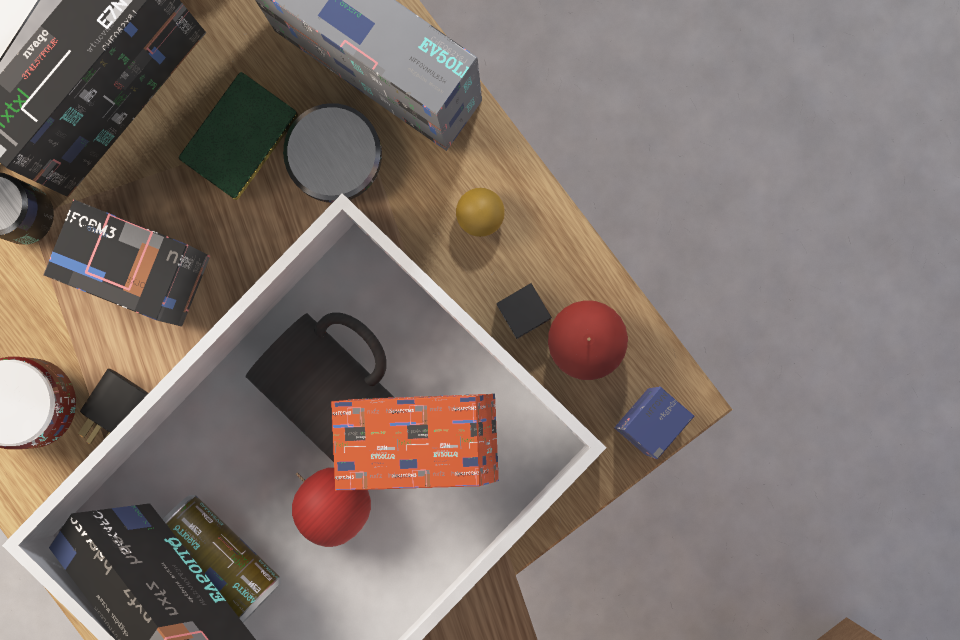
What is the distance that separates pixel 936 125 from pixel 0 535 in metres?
1.213

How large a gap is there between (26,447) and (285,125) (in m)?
0.358

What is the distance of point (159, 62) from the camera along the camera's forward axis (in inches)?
89.77

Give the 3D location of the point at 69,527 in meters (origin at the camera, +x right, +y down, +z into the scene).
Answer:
(-0.338, 0.171, 2.199)

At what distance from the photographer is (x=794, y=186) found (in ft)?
10.392

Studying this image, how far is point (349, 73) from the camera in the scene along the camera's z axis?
7.382ft

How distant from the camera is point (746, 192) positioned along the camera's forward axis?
3168 mm

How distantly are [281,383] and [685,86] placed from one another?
1042 mm

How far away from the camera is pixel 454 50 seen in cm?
206.6

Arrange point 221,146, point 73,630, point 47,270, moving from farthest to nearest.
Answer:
point 73,630, point 221,146, point 47,270

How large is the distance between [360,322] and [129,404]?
0.721 ft

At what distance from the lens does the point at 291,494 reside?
7.691 feet

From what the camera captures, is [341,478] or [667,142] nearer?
[341,478]

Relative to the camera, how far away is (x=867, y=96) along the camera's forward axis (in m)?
3.170

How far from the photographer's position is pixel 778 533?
10.348ft

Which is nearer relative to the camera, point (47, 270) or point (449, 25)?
point (47, 270)

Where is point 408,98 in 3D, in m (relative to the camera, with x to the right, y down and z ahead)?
(-0.056, -0.174, 2.093)
